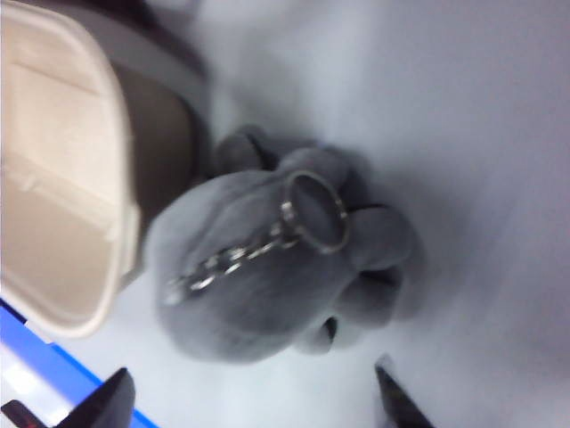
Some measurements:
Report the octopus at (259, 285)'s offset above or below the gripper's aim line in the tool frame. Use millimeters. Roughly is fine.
up by 13 mm

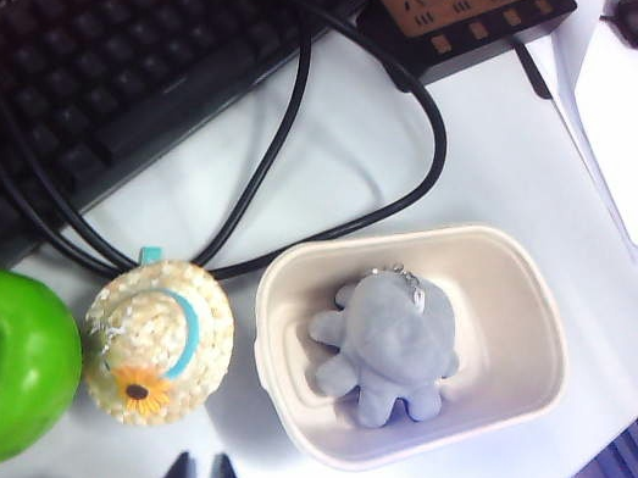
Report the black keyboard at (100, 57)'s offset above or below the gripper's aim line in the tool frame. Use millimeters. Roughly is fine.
up by 20 mm

